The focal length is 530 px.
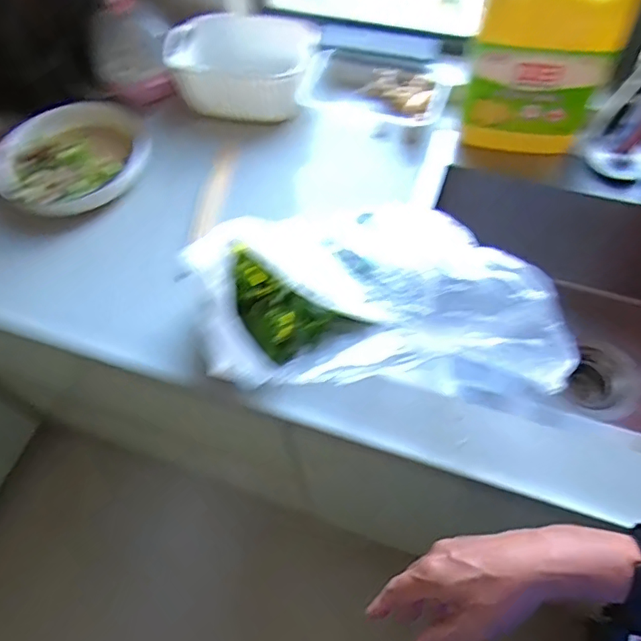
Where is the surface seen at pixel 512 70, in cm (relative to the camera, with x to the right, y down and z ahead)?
(25.9, -33.6, 71.0)

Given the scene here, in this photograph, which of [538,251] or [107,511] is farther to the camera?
[107,511]

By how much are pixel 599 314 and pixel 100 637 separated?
147.8 centimetres

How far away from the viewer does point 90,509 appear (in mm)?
1509

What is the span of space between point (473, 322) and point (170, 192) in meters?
0.533

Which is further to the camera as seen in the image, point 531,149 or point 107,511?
point 107,511

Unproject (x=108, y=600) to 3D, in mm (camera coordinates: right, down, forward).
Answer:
(-588, 775, 1460)

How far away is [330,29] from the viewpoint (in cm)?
88.5

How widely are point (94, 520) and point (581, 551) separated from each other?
146.0cm

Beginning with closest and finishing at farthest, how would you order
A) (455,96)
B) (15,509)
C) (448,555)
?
(448,555), (455,96), (15,509)

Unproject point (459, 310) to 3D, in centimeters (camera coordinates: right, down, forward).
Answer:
(12.1, -0.8, 46.0)

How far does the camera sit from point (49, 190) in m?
0.785

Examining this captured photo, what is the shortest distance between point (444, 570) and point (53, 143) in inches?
31.97

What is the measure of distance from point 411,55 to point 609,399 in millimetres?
625

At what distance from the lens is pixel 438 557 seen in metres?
0.427

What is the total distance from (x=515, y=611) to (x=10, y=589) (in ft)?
4.937

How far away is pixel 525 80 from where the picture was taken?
71.2 centimetres

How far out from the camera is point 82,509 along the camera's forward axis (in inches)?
59.36

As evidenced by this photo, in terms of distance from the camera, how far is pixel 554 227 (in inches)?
33.78

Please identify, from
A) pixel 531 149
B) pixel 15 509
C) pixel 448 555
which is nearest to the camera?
pixel 448 555

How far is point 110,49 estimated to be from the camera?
84.5 cm

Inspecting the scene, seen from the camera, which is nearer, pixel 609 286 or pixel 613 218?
pixel 613 218

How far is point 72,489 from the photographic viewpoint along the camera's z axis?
1.508 meters
